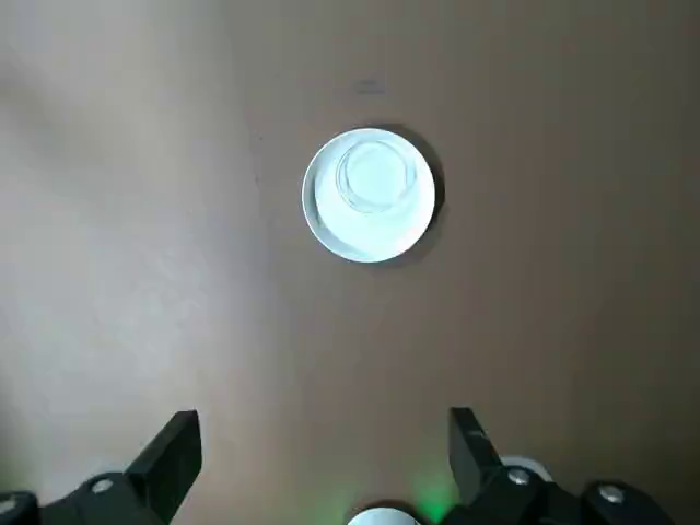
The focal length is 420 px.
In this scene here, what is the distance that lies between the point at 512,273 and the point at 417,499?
1.385 feet

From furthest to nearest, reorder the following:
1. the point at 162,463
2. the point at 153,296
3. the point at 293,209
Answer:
the point at 153,296, the point at 293,209, the point at 162,463

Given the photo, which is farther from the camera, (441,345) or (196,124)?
(441,345)

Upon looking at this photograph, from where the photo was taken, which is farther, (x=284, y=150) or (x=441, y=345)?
(x=441, y=345)

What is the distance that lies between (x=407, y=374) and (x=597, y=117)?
45.4cm

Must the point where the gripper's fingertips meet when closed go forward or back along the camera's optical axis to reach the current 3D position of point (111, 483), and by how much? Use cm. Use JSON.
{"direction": "back", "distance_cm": 5.9}

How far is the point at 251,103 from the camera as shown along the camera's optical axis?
582mm

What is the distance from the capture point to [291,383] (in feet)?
2.24

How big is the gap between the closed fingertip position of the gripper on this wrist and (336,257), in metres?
0.48

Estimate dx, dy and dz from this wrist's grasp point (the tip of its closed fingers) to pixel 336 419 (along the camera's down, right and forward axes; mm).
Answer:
(200, -16, 539)

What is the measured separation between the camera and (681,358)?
635 millimetres

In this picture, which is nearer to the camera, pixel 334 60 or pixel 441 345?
pixel 334 60

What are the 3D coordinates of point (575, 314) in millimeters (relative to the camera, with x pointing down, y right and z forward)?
(75, 334, 628)

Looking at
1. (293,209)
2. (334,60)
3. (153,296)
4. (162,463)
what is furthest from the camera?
(153,296)

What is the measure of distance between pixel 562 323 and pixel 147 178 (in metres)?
0.65

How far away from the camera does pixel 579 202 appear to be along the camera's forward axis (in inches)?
23.16

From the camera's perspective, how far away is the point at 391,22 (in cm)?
54.7

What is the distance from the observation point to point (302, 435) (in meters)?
0.71

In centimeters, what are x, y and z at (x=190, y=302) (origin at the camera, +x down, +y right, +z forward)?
(5.9, -25.0, 65.9)

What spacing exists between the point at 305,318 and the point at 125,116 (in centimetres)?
39.0

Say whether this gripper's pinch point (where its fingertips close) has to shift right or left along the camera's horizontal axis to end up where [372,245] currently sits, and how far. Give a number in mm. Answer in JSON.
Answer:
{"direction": "right", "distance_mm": 39}

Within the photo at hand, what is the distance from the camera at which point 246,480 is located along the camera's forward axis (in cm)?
73.4

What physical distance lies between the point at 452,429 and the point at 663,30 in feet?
2.10

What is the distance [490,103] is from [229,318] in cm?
49.3

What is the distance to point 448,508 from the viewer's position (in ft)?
2.38

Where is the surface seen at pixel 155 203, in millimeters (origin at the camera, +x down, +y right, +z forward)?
(-89, -289, 624)

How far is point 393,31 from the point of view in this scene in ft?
1.80
